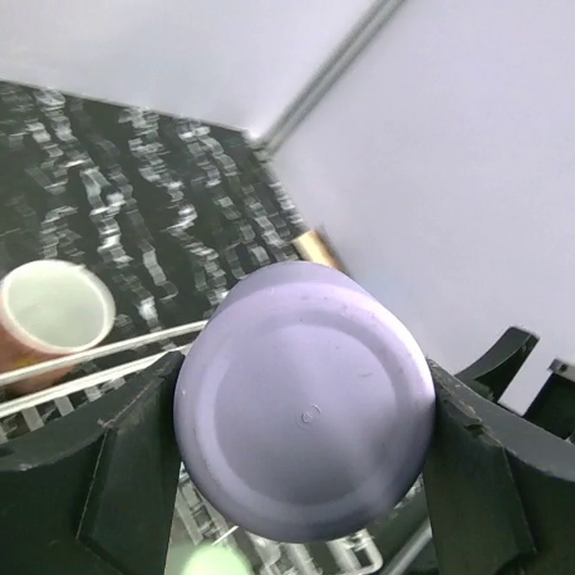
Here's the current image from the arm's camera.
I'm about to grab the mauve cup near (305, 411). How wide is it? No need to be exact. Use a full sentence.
Side to side, the width of the mauve cup near (305, 411) is about 6 centimetres.
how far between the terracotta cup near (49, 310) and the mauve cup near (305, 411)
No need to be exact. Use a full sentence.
As the crow flies, the terracotta cup near (49, 310) to the mauve cup near (305, 411) is 35 centimetres.
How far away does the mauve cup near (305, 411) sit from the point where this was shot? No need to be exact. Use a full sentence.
Seen from the camera, the mauve cup near (305, 411) lies at a depth of 11 centimetres.
